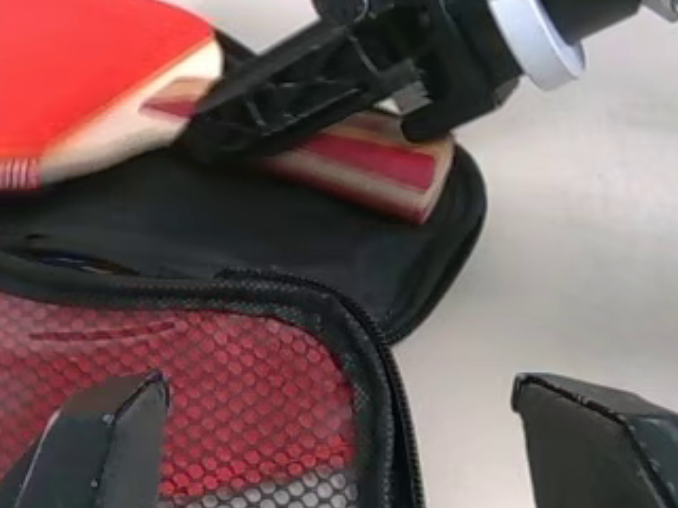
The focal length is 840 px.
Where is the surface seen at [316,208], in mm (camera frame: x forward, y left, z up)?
(263, 7, 14)

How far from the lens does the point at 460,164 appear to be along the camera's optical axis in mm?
288

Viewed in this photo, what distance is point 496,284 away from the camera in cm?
25.3

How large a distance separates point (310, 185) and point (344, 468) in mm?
103

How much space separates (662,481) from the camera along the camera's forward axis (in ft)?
0.24

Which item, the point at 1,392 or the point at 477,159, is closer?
the point at 1,392

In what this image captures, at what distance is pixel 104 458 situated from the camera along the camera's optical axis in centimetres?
7.2

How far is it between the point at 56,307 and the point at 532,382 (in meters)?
0.14

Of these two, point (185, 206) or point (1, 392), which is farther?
point (185, 206)

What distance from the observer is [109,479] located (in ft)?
0.23

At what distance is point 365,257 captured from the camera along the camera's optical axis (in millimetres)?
251

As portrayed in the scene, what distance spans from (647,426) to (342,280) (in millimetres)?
164

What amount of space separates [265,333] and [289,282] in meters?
0.01

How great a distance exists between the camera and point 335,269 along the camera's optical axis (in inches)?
9.65

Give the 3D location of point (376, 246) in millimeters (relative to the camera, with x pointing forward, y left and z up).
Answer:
(254, -11, 2)

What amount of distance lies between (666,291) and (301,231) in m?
0.11

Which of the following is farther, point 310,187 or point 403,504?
point 310,187

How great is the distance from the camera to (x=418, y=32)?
22.3cm

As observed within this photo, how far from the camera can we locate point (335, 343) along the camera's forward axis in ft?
0.69

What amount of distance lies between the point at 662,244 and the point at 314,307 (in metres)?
0.12

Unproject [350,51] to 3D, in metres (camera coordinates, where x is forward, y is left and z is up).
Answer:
(0.224, -0.003, 0.052)
